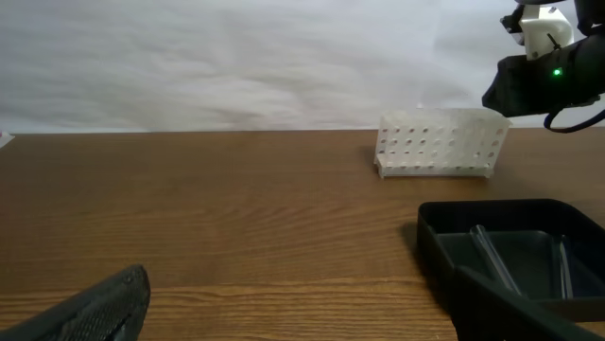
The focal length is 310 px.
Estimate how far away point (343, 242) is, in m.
0.359
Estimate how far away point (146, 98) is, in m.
0.598
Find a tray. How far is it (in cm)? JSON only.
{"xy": [500, 217], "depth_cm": 35.9}
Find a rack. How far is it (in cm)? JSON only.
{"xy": [440, 143], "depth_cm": 45.8}
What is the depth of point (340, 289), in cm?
30.2
